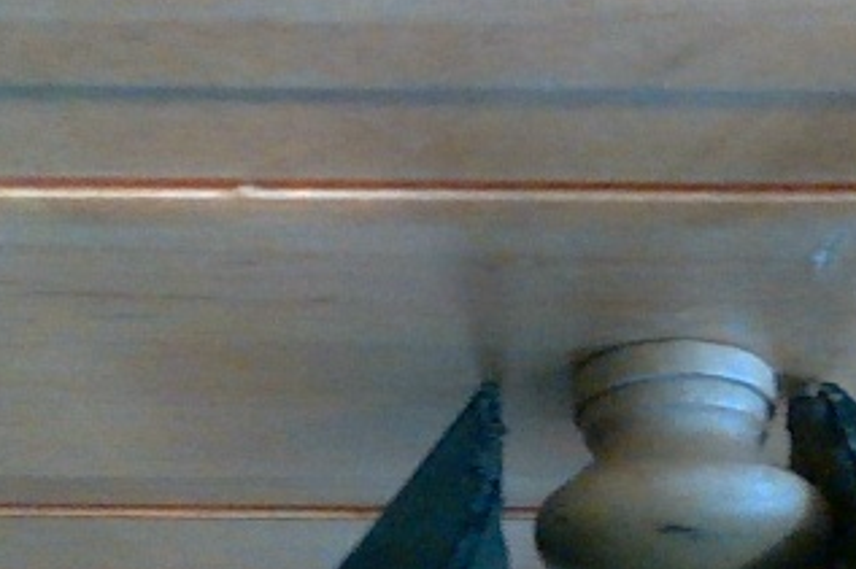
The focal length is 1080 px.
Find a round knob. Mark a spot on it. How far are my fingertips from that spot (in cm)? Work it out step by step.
Where the fingertips would meet: pixel (632, 405), depth ~ 10.0 cm
Round knob: pixel (681, 527), depth ~ 8.1 cm
Ahead = object depth - fingertip depth = 8.1 - 10.0 = -1.9 cm
Right of the fingertips ~ 0.2 cm
Down from the fingertips ~ 0.5 cm
Straight-line distance = sqrt(ahead**2 + right**2 + down**2) = sqrt((-1.9)**2 + 0.2**2 + 0.5**2) = 2.0 cm
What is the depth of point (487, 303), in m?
0.08
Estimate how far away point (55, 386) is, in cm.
9.5
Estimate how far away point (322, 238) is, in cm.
7.6
